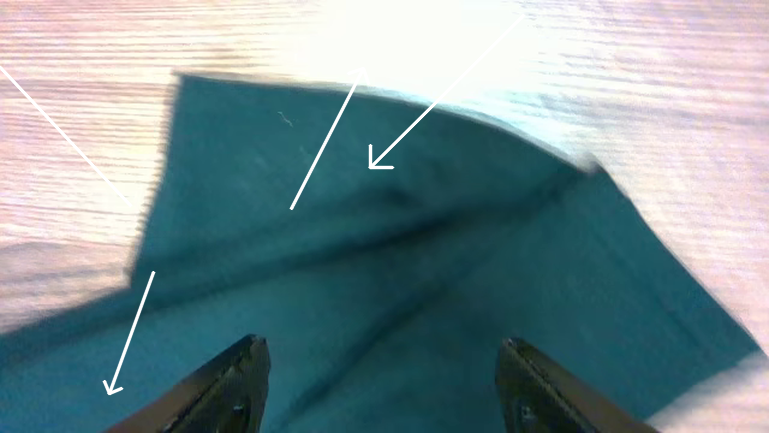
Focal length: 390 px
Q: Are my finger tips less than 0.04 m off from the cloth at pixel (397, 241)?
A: no
